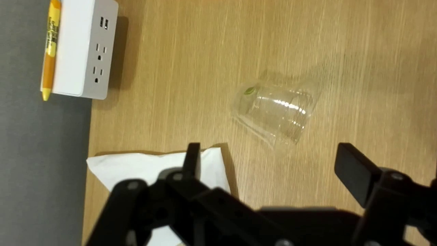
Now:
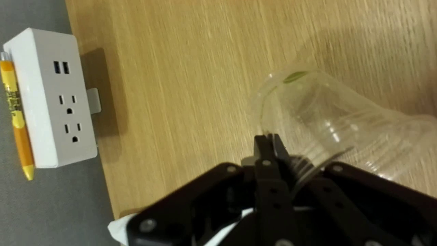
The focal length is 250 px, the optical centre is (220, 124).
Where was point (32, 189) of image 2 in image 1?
[15, 112]
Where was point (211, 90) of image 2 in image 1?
[212, 79]
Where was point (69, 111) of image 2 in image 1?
[99, 58]
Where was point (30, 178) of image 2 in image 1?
[45, 99]
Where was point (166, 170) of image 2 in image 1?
[155, 126]
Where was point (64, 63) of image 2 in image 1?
[106, 20]
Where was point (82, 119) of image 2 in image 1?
[105, 67]
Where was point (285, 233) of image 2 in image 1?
on the gripper
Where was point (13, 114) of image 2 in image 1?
[49, 44]
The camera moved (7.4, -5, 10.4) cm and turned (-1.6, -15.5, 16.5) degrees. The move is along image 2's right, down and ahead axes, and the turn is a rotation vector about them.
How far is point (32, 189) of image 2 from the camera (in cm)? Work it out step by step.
Match in image 1: (15, 112)
Lens distortion: small
Without the rotation = (15, 112) rotated by (1.6, 15.5, -16.5) degrees = (112, 148)
Disparity in x = 112 - 32 = 80 px
Pixels from centre = 112 - 220 = -108 px
Depth = (focal length · move right - pixels from centre · move ahead) / disparity = (250 · 7.4 - (-108) · 10.4) / 80 = (1850 - (-1123.2)) / 80 = 2973.2 / 80 = 37.2 cm
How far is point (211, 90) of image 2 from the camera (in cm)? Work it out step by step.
Match in image 1: (212, 79)
Lens distortion: small
Without the rotation = (212, 79) rotated by (1.6, 15.5, -16.5) degrees = (266, 65)
Disparity in x = 266 - 211 = 55 px
Pixels from centre = 266 - 220 = 46 px
Depth = (focal length · move right - pixels from centre · move ahead) / disparity = (250 · 7.4 - 46 · 10.4) / 55 = (1850 - 478.4) / 55 = 1371.6 / 55 = 24.9 cm
